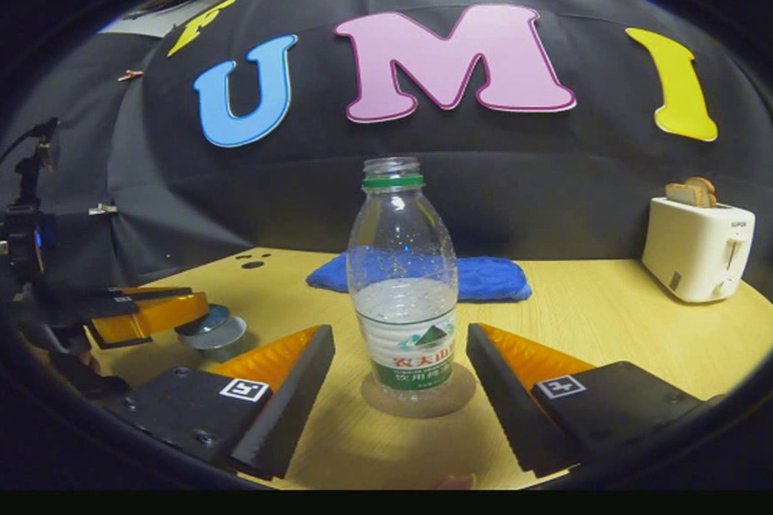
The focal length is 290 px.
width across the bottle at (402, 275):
6.7 cm
